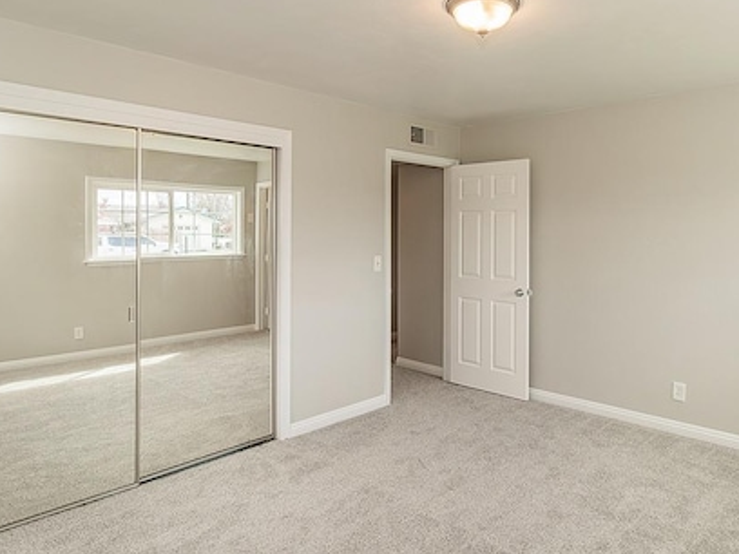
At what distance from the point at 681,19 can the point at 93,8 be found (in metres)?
2.76

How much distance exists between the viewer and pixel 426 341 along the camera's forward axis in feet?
18.5

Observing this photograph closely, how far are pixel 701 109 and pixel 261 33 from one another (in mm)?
2979

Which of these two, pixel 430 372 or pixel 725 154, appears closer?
pixel 725 154

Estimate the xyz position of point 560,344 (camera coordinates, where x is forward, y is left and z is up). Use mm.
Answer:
(4444, -1637, -572)

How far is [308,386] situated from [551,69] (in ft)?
9.11

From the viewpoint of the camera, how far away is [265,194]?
3.84 m

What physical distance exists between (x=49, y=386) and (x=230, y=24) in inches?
87.4

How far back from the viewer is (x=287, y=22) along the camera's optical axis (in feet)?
8.54

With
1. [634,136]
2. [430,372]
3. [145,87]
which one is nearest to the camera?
[145,87]

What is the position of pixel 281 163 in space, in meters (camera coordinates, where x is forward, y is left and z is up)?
(3.82, 0.60, 0.81)

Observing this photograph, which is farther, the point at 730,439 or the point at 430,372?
the point at 430,372

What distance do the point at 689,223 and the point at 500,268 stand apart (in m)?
1.59

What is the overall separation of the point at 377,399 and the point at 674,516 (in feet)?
7.84

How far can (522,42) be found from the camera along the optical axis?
273 centimetres

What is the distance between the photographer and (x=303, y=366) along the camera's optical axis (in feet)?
13.3

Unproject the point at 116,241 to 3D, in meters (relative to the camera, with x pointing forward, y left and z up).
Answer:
(3.24, 1.42, 0.21)

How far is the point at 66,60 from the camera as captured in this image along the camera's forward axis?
2.91 metres

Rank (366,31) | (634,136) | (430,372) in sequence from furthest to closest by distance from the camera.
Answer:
(430,372) → (634,136) → (366,31)

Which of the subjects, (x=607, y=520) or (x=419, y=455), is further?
(x=419, y=455)

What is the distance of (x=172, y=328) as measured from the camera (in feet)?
11.6

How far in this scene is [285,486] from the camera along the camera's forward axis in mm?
3244

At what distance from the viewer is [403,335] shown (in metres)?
5.90
